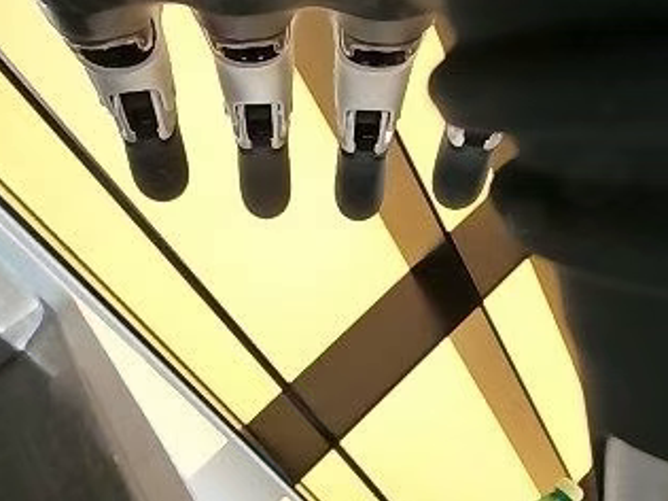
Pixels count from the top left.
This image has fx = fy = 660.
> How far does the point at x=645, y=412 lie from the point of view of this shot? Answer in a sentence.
The point at x=645, y=412 is at a depth of 2.2 inches.
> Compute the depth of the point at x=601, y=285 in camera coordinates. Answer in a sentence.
From the viewpoint of this photo, the point at x=601, y=285 is 2.0 inches away.
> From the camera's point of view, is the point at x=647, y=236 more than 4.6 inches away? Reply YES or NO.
NO.
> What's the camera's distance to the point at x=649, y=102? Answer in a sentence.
As far as I can tell, the point at x=649, y=102 is 1.7 inches from the camera.
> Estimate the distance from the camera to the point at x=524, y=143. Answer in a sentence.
As far as I can tell, the point at x=524, y=143 is 2.0 inches from the camera.
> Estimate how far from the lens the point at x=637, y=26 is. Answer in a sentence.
Along the camera's viewing axis, the point at x=637, y=26 is 1.7 inches out.
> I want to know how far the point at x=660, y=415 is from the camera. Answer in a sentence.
The estimated depth of the point at x=660, y=415 from the camera is 2.2 inches.
